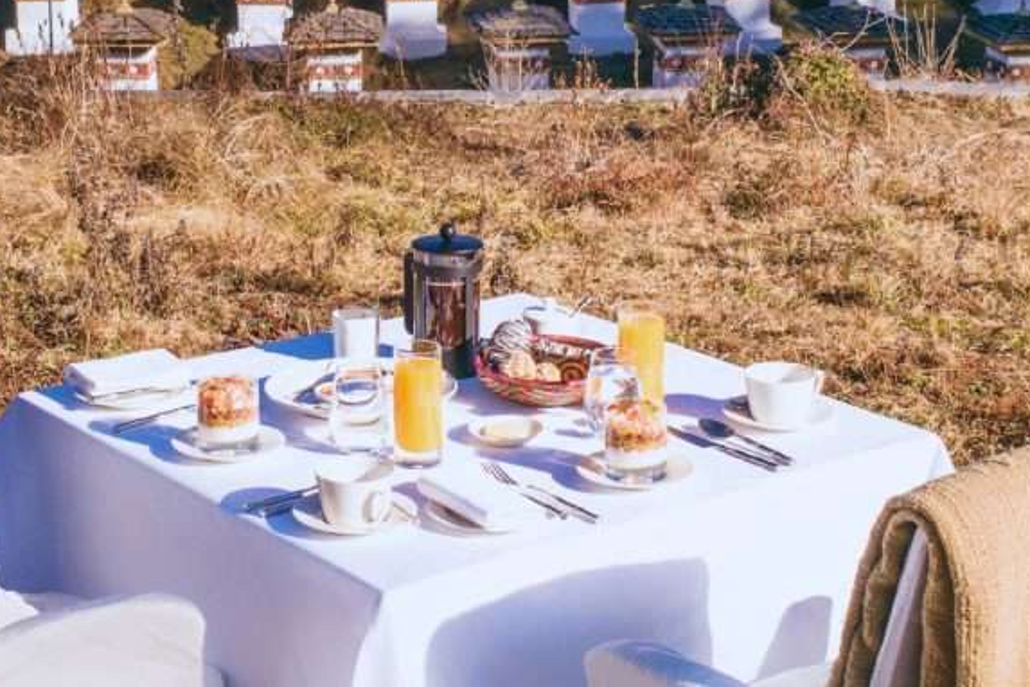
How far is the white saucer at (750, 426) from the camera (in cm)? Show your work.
Endpoints: (719, 414), (834, 417)
True size ≈ 20.6 cm
Size in the image = √((834 - 719)² + (417 - 414)²) = 115 px
Focal length ≈ 1930 px
Distance = focal length · true size / size in the image = 1930 · 20.6 / 115 = 345.7 cm
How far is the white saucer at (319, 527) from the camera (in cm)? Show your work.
Endpoints: (292, 521), (417, 510)
True size ≈ 19.3 cm
Size in the image = √((417 - 292)² + (521 - 510)²) = 125 px
Distance = focal length · true size / size in the image = 1930 · 19.3 / 125 = 298.0 cm
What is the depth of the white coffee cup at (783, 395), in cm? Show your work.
Endpoints: (745, 396), (822, 396)
True size ≈ 13.3 cm
Size in the image = 822 - 745 = 77 px
Distance = focal length · true size / size in the image = 1930 · 13.3 / 77 = 333.4 cm
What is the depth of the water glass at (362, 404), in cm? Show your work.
Endpoints: (358, 359), (358, 451)
True size ≈ 15.8 cm
Size in the image = 451 - 359 = 92 px
Distance = focal length · true size / size in the image = 1930 · 15.8 / 92 = 331.5 cm
